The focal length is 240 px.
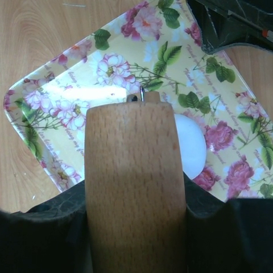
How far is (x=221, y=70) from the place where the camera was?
257mm

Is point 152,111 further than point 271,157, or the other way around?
point 271,157

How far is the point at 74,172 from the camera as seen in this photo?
0.819 feet

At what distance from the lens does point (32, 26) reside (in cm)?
25.2

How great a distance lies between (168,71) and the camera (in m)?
0.255

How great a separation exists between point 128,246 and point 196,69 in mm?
221

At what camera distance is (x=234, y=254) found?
0.035 m

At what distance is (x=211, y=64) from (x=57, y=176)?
196 millimetres

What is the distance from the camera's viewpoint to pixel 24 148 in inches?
9.85

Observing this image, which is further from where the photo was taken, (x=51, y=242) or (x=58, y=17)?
(x=58, y=17)

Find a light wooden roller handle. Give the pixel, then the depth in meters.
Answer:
(132, 159), 0.077 meters

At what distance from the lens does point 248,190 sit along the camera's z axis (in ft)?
0.847

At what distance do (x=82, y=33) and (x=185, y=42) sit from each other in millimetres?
108

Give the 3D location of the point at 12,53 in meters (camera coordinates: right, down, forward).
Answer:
(-0.123, -0.083, 0.251)

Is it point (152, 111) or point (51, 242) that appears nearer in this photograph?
point (51, 242)

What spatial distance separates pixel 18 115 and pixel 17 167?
52mm

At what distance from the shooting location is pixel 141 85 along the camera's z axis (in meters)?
0.253

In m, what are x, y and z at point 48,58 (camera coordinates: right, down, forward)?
(-0.089, -0.079, 0.252)
